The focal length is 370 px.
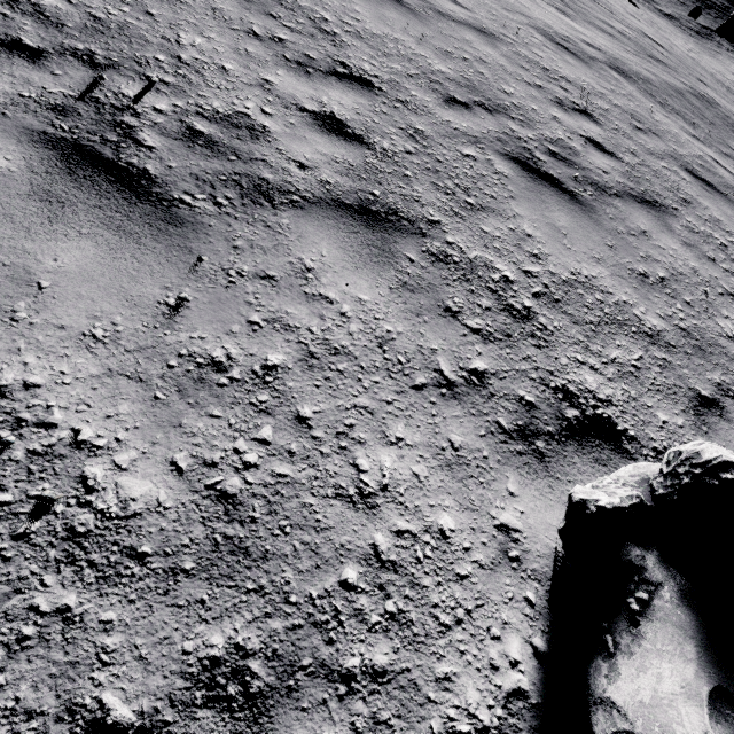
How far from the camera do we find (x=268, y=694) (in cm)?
133

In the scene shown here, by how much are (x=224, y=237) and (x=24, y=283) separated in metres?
1.02

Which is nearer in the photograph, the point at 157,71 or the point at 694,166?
the point at 157,71

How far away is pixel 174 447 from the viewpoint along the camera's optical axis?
5.42 ft

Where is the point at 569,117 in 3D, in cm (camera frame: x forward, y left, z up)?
(538, -297, 366)

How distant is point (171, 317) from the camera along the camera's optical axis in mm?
1956

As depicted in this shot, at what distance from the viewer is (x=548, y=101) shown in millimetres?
5441

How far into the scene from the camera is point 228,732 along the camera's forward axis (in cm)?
125

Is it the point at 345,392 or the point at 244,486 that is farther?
the point at 345,392

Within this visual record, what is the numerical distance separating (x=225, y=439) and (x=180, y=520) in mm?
375

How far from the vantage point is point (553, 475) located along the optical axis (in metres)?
2.18

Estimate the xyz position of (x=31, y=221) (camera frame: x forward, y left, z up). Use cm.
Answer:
(198, 181, 78)

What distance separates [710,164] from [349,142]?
7.40 m

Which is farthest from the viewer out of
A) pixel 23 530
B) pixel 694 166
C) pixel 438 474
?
pixel 694 166

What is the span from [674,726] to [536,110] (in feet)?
20.5

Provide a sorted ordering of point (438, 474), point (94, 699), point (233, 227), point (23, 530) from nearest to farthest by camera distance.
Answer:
1. point (94, 699)
2. point (23, 530)
3. point (438, 474)
4. point (233, 227)

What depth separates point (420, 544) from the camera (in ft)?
5.75

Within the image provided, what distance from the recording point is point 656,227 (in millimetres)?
4383

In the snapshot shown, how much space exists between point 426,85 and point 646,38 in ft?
48.1

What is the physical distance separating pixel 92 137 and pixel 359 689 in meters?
3.42

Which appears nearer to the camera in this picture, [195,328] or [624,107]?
[195,328]

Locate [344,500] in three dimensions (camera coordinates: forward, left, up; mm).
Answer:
(1754, 107, -639)

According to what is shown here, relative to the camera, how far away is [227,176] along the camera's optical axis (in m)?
2.61
